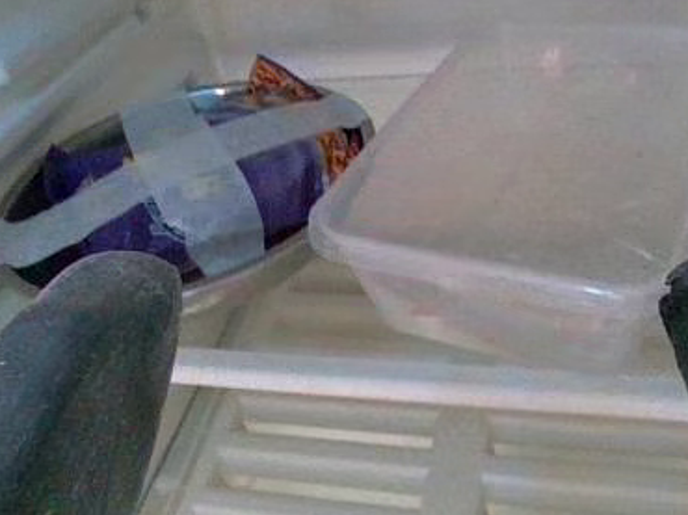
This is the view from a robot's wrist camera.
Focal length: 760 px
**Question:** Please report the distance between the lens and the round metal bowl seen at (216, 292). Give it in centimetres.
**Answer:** 24.9 cm or so.

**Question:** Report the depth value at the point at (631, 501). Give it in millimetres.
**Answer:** Somewhere near 336 mm.

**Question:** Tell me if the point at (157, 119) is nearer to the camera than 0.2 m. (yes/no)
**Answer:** No.

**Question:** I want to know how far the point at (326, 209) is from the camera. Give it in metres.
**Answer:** It's roughly 0.247 m from the lens.

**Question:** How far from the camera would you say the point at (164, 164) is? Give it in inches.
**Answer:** About 11.6 in from the camera.

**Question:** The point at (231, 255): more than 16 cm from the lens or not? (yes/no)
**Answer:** Yes.

